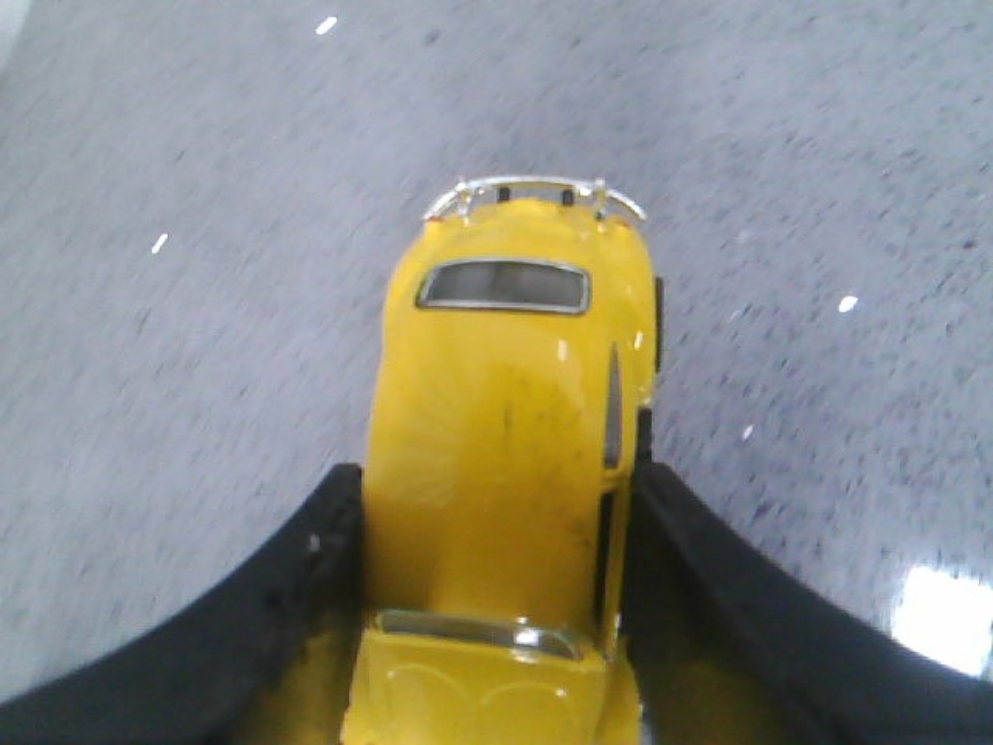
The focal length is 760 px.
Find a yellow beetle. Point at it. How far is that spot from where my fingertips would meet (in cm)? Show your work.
Where the fingertips would meet: pixel (494, 559), depth ≈ 11.6 cm
Yellow beetle: pixel (522, 317), depth ≈ 10.6 cm
Forward = object depth − fingertip depth = 10.6 − 11.6 = -1.0 cm
Right of the fingertips ≈ 0.4 cm
Down from the fingertips ≈ -3.6 cm
Straight-line distance = √(forward² + right² + down²) = √((-1.0)² + 0.4² + (-3.6)²) = 3.8 cm
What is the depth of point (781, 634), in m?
0.069
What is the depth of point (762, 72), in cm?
25.9
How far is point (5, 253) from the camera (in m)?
0.330
